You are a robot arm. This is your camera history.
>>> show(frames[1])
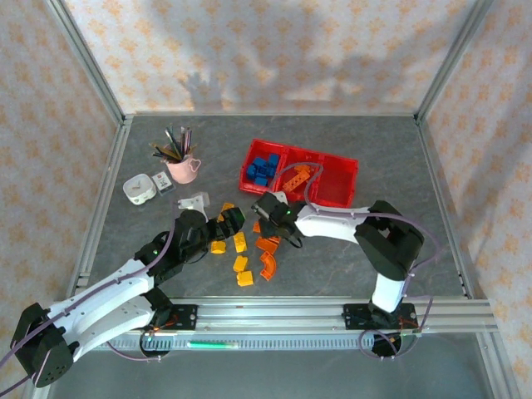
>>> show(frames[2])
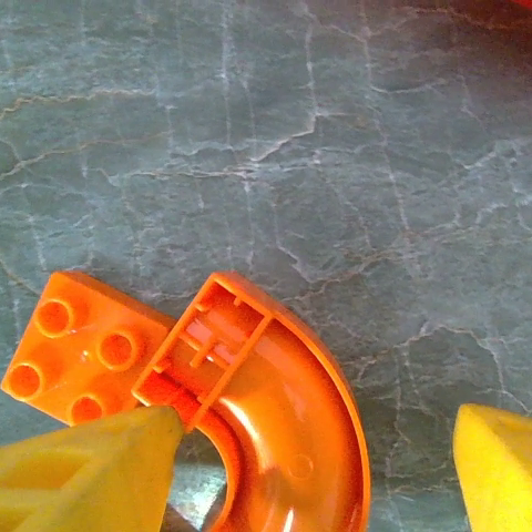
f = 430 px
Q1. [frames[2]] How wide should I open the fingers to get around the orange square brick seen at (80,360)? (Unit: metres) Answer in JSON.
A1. {"result_m": 0.03}

